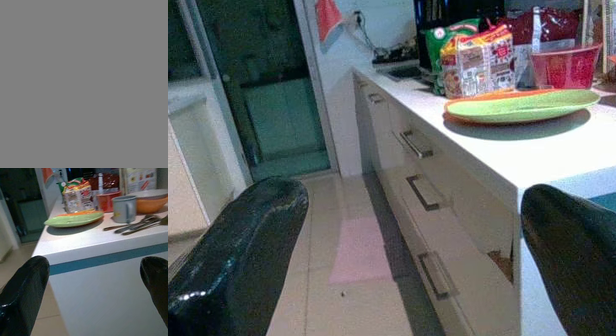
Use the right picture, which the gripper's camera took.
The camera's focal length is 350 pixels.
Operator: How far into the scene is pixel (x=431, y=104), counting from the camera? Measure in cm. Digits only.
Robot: 76.4
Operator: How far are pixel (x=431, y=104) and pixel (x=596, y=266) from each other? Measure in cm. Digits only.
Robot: 71.5
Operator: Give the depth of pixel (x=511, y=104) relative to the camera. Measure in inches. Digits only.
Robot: 24.5
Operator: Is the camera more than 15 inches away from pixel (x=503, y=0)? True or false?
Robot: True
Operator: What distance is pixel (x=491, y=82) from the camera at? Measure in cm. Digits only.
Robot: 74.8
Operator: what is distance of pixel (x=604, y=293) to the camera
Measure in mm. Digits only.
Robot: 67
